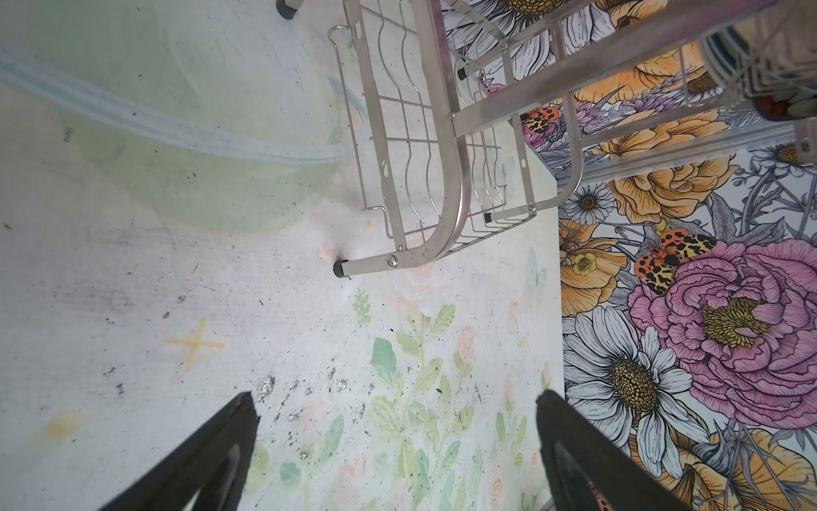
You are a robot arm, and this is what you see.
Input: Along the gripper's forward direction, how far do the fingertips have left to the yellow cross located at (195, 343)? Tell me briefly.
Output: The yellow cross located at (195, 343) is 0.083 metres ahead.
Input: Should you shift left or right to be lined up with the yellow cross located at (195, 343)? Tell me briefly.
Output: That's left.
